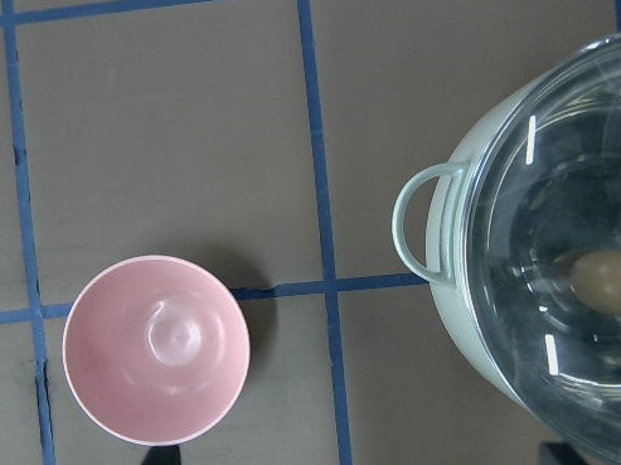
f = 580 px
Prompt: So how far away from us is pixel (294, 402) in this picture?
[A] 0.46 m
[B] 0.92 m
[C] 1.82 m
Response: A

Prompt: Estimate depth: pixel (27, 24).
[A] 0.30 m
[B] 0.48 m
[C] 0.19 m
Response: B

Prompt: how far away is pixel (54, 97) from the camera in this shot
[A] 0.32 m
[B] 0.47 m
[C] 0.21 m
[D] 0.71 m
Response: B

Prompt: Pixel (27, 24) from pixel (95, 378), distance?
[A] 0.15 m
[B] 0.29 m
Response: B

